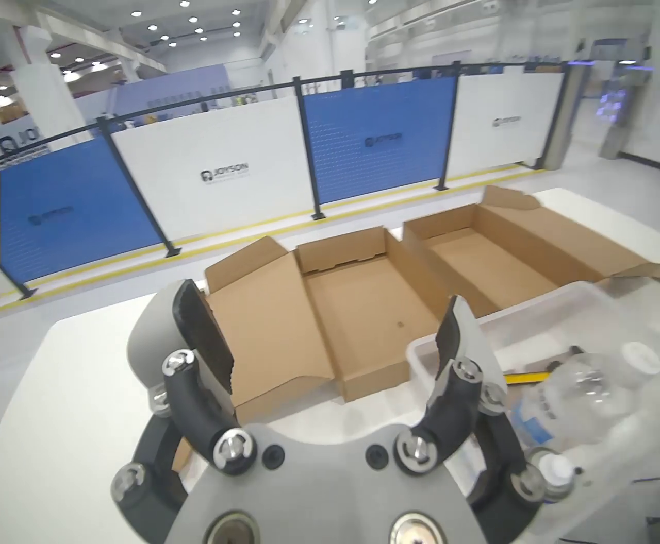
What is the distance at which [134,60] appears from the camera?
227.9cm

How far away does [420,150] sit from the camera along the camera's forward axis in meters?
2.477

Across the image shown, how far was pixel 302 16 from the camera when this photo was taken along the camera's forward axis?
2.198 m

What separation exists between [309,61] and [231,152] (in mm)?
1342

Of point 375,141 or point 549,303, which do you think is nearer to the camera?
point 549,303

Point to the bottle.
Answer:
(582, 390)

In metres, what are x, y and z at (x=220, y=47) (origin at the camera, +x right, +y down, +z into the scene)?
(-1.115, -2.500, 2.450)

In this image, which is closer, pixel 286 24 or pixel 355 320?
pixel 355 320

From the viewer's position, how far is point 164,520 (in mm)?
56

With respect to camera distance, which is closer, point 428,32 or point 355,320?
point 355,320

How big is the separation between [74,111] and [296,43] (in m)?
2.136

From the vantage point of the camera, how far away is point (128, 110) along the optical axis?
6.651ft

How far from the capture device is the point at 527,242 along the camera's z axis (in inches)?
19.46

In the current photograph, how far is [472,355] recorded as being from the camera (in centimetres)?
8.9

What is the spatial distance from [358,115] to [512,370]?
95.10 inches

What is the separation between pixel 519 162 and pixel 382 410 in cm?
395.4

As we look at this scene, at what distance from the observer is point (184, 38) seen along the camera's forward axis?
2.386 m

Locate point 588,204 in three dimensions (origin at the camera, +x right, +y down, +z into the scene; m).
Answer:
(0.772, -0.230, 0.666)
